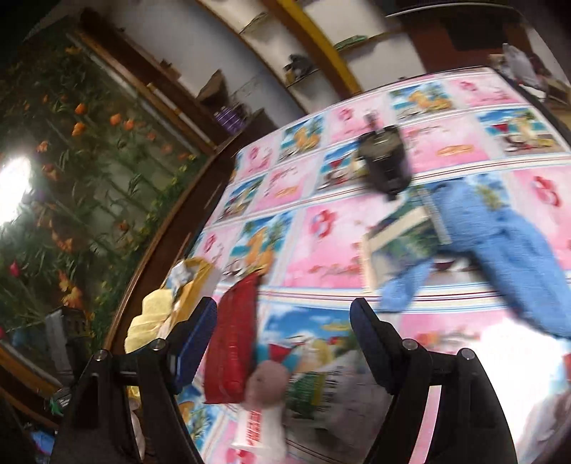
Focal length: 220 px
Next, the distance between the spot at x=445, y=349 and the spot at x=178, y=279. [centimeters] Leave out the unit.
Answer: 40.1
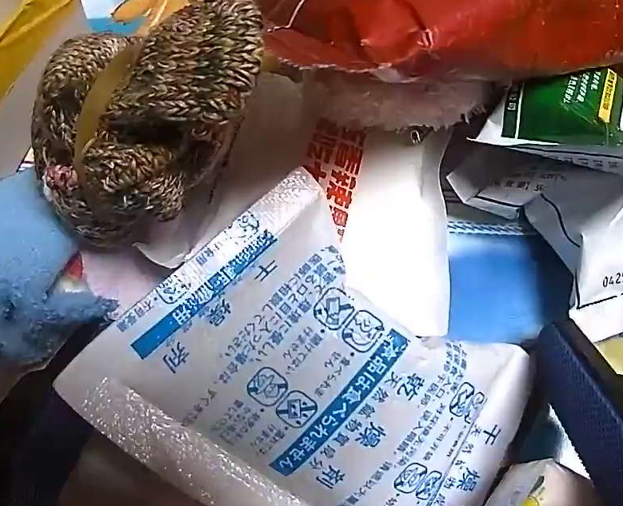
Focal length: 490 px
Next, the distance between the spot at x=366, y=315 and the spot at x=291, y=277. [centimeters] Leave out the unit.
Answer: 1.5
